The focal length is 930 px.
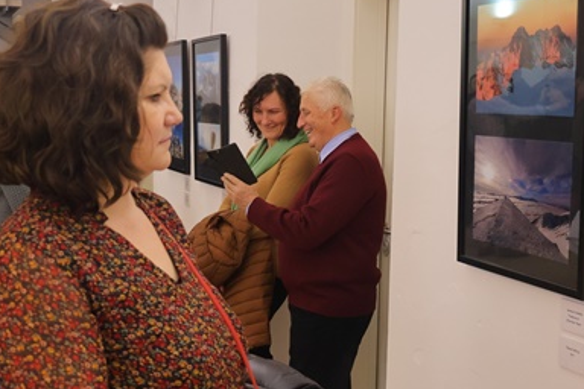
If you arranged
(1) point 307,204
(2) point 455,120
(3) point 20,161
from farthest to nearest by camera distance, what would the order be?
(1) point 307,204 → (2) point 455,120 → (3) point 20,161

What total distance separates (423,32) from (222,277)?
160cm

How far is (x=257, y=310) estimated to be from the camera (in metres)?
3.97

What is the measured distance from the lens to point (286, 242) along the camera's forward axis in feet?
11.6

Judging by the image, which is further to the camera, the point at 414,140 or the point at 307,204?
the point at 307,204

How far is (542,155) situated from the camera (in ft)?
7.30

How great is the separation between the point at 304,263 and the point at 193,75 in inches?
95.3

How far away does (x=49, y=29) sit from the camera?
134cm

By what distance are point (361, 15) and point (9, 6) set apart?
905 centimetres

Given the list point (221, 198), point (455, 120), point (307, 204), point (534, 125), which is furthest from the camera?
point (221, 198)

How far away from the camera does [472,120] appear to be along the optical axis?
8.25ft

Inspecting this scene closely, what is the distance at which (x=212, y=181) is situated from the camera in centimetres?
541

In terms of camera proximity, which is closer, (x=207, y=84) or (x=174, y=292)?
(x=174, y=292)

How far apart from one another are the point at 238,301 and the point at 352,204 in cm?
81

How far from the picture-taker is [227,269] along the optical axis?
3943 millimetres

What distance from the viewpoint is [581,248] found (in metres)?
2.08

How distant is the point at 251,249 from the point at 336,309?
58 centimetres

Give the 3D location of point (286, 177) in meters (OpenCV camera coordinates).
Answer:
(-0.02, -0.07, 3.97)

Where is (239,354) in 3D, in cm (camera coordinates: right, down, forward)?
(-8, 26, 148)

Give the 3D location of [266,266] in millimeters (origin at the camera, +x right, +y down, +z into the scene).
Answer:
(-108, 313, 4003)

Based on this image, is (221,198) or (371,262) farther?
(221,198)

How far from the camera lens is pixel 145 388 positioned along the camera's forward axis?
1360 millimetres

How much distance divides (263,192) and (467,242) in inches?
62.1
